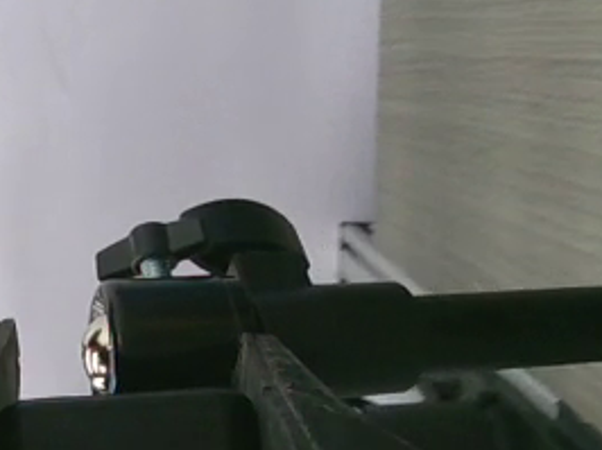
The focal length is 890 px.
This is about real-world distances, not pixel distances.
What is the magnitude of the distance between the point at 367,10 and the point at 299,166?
0.414 feet

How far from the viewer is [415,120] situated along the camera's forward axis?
0.55 metres

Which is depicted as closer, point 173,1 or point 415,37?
point 415,37

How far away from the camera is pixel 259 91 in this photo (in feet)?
2.23

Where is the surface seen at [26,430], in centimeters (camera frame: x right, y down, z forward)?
(-3.5, 2.7, 11.0)

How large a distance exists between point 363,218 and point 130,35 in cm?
23.1

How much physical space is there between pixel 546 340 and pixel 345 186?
529 mm

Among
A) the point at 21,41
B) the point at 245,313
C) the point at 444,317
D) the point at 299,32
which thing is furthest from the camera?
the point at 299,32

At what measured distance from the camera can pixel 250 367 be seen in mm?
133

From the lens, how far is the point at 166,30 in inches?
25.78

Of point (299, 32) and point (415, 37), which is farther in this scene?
point (299, 32)

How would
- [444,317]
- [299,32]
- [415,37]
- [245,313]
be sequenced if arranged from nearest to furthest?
[245,313]
[444,317]
[415,37]
[299,32]

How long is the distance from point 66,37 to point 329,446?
0.59 metres

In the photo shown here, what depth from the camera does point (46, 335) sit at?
2.249 ft

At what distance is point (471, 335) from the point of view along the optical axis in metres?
0.18

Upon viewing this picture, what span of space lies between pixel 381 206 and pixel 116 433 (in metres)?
0.51

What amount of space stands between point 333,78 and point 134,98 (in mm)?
152

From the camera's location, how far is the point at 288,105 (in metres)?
0.69

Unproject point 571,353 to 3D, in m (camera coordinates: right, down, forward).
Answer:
(0.053, 0.026, 0.189)

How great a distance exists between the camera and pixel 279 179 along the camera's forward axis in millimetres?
699

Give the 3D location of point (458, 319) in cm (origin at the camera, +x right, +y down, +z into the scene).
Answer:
(2.9, 1.8, 17.7)

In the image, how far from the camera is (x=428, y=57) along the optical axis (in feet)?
1.70

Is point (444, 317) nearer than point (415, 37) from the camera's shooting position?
Yes
